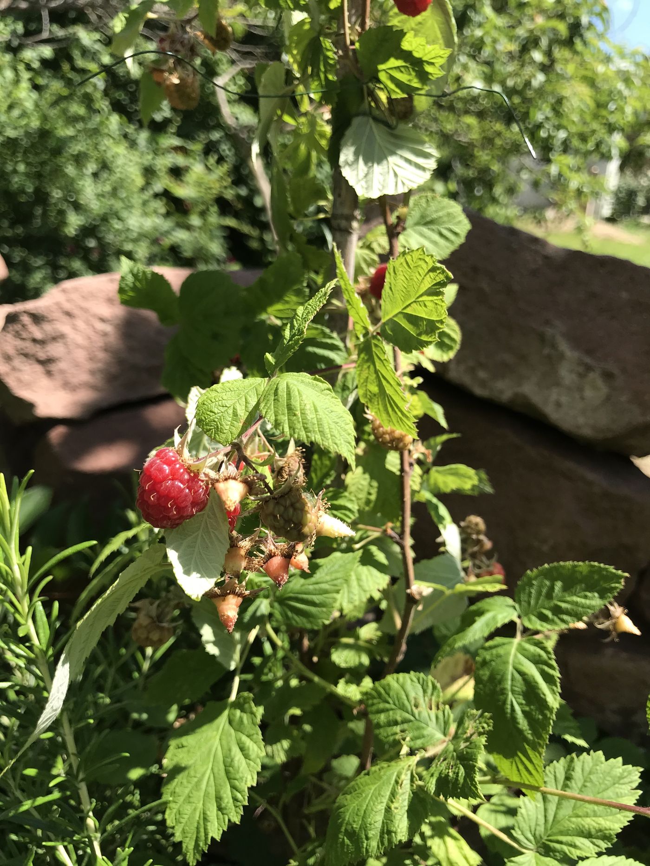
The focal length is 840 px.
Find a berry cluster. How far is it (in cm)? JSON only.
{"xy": [232, 486], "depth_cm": 20.7}
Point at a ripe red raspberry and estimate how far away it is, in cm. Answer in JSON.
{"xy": [170, 490], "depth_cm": 20.3}
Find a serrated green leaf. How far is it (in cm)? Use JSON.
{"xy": [95, 631], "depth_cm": 21.4}
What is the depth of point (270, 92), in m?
0.28
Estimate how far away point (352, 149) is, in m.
0.27
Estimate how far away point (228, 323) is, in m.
0.32
